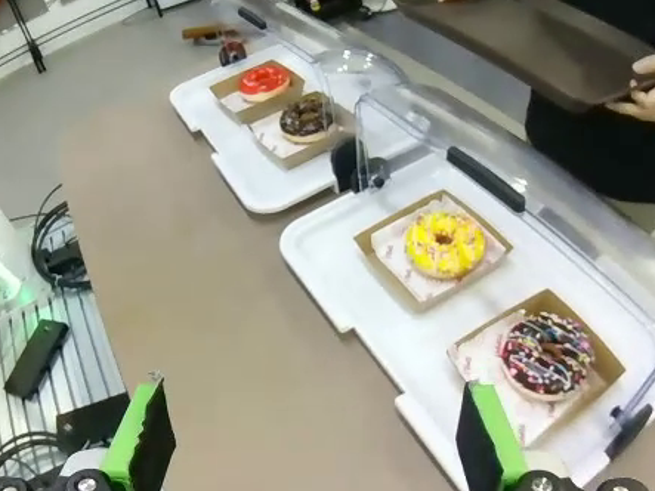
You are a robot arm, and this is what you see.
Is the point at x=391, y=349 further back in the scene than the point at x=601, y=51?
a. No
b. Yes
Answer: a. No
The point at x=204, y=318 vs the point at x=244, y=442, which is nearer the lens?
a. the point at x=244, y=442
b. the point at x=204, y=318
Answer: a. the point at x=244, y=442
i need the depth for the point at x=105, y=235
a. 76.1 centimetres
b. 34.9 centimetres
Answer: a. 76.1 centimetres
What is the direct line distance between the point at x=509, y=263 and the point at x=601, y=51?
a. 34.6 centimetres
b. 65.5 centimetres
Answer: a. 34.6 centimetres
From this vantage point, how far off is the point at x=90, y=17?
a. 134.7 centimetres
b. 379.5 centimetres
c. 637.1 centimetres
d. 226.1 centimetres
Answer: b. 379.5 centimetres
Work out how far the point at x=204, y=318 is from the point at x=391, y=349.
a. 22.8 centimetres
b. 15.6 centimetres
c. 10.7 centimetres
d. 7.3 centimetres
Answer: a. 22.8 centimetres
Give me the range from the camera to the point at x=509, y=263.
a. 21.4 centimetres
b. 36.2 centimetres
c. 61.1 centimetres
d. 103.1 centimetres
Answer: c. 61.1 centimetres
